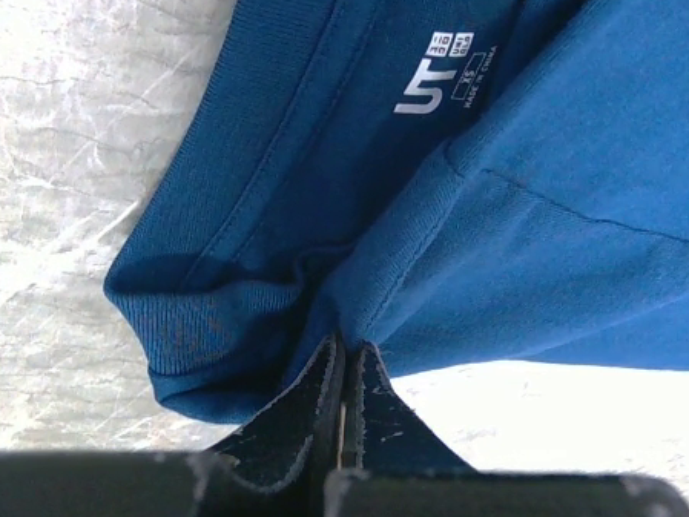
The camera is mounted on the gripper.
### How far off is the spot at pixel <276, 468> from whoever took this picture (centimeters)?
Its depth is about 7.2 cm.

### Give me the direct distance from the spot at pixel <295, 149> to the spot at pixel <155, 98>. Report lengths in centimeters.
That's roughly 3.1 cm.

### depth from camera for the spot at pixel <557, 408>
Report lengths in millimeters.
The depth is 280 mm.

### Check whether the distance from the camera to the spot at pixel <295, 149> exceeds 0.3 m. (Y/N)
N

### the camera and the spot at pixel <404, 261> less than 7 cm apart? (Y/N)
N

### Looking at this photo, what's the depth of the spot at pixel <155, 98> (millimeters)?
About 127 mm.

